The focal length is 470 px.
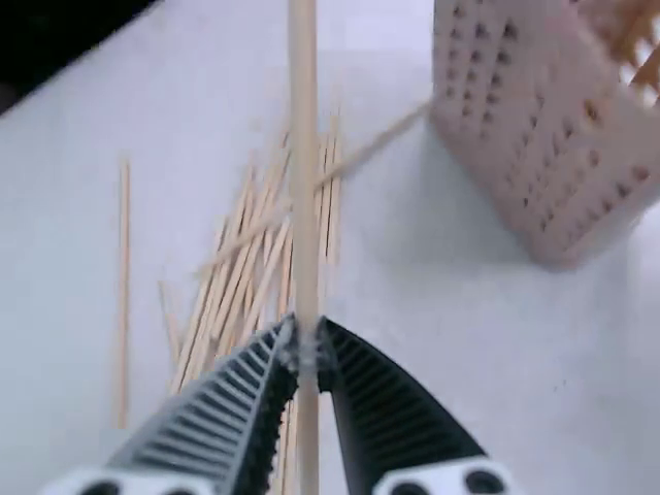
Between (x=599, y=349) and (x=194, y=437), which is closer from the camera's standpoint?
(x=194, y=437)

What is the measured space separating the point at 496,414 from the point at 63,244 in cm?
30.9

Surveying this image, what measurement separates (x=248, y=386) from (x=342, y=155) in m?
0.228

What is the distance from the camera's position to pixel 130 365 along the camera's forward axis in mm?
316

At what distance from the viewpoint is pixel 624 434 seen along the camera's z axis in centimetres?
26.7

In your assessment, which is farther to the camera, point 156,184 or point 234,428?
point 156,184

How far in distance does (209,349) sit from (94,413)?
0.323 feet

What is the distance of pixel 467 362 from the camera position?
0.931 feet

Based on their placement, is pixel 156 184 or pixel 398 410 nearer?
pixel 398 410

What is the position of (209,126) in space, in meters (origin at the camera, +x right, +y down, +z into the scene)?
(-0.079, -0.082, 0.330)

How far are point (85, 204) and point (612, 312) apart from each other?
0.353 metres

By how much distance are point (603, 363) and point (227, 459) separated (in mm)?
266

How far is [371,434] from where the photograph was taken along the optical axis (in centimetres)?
9.3

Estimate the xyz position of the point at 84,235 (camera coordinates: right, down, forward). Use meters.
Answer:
(-0.169, -0.006, 0.334)

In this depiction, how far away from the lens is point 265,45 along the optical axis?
33.0 centimetres

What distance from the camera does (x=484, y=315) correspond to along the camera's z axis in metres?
0.288

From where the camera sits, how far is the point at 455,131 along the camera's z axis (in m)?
0.288

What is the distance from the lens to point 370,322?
0.295 m

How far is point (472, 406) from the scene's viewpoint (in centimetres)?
27.8

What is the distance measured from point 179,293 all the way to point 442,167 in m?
0.194

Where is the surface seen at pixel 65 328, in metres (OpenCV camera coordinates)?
(-0.179, 0.059, 0.328)
